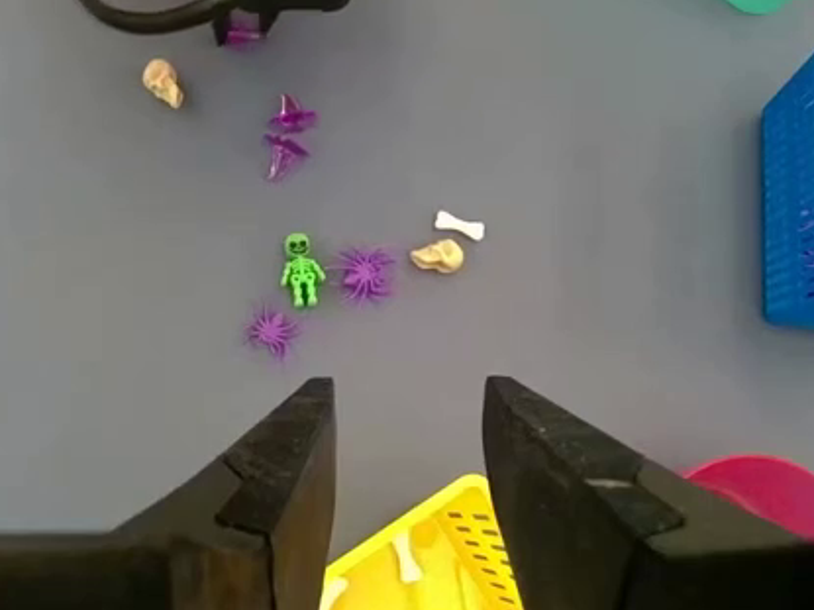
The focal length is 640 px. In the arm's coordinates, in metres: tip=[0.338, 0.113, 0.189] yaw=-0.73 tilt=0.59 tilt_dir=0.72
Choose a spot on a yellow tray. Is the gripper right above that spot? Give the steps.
Yellow tray: at (420, 593)
Spot straight below the gripper: (346, 437)
Error right in the image: about 0.034 m
Error up in the image: about -0.068 m
Image right, in the arm's axes = (cos(yaw), sin(yaw)) = (cos(-0.73), sin(-0.73)) = (0.745, -0.667)
Image up, in the arm's axes = (-sin(yaw), cos(yaw)) = (0.667, 0.745)
Move = error right * image right + error up * image up = 0.034 * (0.745, -0.667) + (-0.068) * (0.667, 0.745) = (-0.020, -0.073) m
New position = tip + move = (0.338, 0.113) + (-0.020, -0.073) = (0.318, 0.040) m
Length of the move = sqrt((-0.020)^2 + (-0.073)^2) = 0.076 m
Lined up (within 0.02 m)? 0.076 >= 0.02, so no
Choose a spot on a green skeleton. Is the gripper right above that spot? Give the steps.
Green skeleton: at (303, 273)
Spot straight below the gripper: (346, 437)
Error right in the image: about -0.021 m
Error up in the image: about 0.075 m
Image right, in the arm's axes = (cos(yaw), sin(yaw)) = (cos(-0.73), sin(-0.73)) = (0.745, -0.667)
Image up, in the arm's axes = (-sin(yaw), cos(yaw)) = (0.667, 0.745)
Move = error right * image right + error up * image up = -0.021 * (0.745, -0.667) + 0.075 * (0.667, 0.745) = (0.034, 0.070) m
New position = tip + move = (0.338, 0.113) + (0.034, 0.070) = (0.372, 0.183) m
Length of the move = sqrt(0.034^2 + 0.070^2) = 0.078 m
Lined up (within 0.02 m)? 0.078 >= 0.02, so no
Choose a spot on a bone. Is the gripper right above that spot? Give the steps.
Bone: at (446, 220)
Spot straight below the gripper: (346, 437)
Error right in the image: about 0.049 m
Error up in the image: about 0.106 m
Image right, in the arm's axes = (cos(yaw), sin(yaw)) = (cos(-0.73), sin(-0.73)) = (0.745, -0.667)
Image up, in the arm's axes = (-sin(yaw), cos(yaw)) = (0.667, 0.745)
Move = error right * image right + error up * image up = 0.049 * (0.745, -0.667) + 0.106 * (0.667, 0.745) = (0.107, 0.046) m
New position = tip + move = (0.338, 0.113) + (0.107, 0.046) = (0.445, 0.159) m
Length of the move = sqrt(0.107^2 + 0.046^2) = 0.116 m
Lined up (within 0.02 m)? 0.116 >= 0.02, so no
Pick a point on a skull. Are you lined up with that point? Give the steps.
Skull: at (159, 71)
Spot straight below the gripper: (346, 437)
Error right in the image: about -0.093 m
Error up in the image: about 0.171 m
Image right, in the arm's axes = (cos(yaw), sin(yaw)) = (cos(-0.73), sin(-0.73)) = (0.745, -0.667)
Image up, in the arm's axes = (-sin(yaw), cos(yaw)) = (0.667, 0.745)
Move = error right * image right + error up * image up = -0.093 * (0.745, -0.667) + 0.171 * (0.667, 0.745) = (0.045, 0.189) m
New position = tip + move = (0.338, 0.113) + (0.045, 0.189) = (0.383, 0.302) m
Length of the move = sqrt(0.045^2 + 0.189^2) = 0.194 m
Lined up (within 0.02 m)? 0.194 >= 0.02, so no
